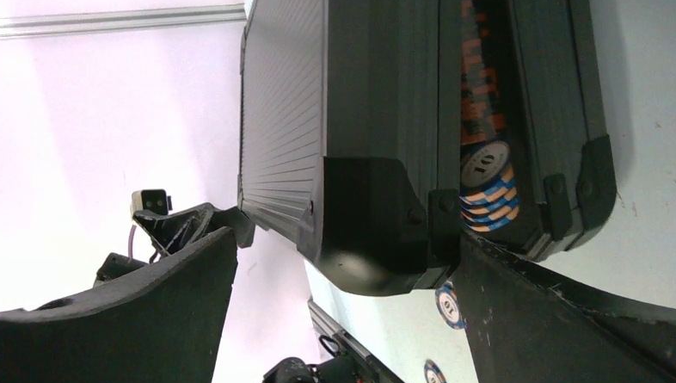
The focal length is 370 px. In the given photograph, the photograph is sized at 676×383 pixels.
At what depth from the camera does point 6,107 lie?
2.418 ft

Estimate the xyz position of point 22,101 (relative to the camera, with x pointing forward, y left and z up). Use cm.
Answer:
(74.6, 63.6, 18.2)

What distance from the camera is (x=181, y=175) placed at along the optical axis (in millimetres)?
844

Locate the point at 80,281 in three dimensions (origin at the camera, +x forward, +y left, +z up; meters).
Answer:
(0.775, 0.539, -0.187)

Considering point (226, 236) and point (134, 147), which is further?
point (134, 147)

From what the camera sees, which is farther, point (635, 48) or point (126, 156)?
point (126, 156)

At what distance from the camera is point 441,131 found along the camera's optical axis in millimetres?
130

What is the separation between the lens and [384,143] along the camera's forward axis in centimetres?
12.4

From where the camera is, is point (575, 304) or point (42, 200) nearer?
point (575, 304)

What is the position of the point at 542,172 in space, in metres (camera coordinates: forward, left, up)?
(0.146, -0.082, 0.008)

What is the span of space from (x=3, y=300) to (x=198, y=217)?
1.947ft

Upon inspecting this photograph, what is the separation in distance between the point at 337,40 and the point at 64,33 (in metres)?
0.904

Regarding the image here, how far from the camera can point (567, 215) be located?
14.9 cm

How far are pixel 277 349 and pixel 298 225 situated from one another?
84.8 centimetres

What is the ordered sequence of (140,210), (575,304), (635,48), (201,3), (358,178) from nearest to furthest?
1. (575,304)
2. (358,178)
3. (635,48)
4. (140,210)
5. (201,3)

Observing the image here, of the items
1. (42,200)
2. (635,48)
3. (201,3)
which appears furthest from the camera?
(201,3)

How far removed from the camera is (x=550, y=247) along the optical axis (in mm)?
152

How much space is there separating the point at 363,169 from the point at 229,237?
0.055 metres

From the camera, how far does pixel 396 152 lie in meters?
0.125

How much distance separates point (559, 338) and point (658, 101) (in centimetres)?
13.0

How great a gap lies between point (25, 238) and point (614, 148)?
3.142 ft

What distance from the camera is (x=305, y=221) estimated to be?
0.495 feet

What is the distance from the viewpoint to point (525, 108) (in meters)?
0.143
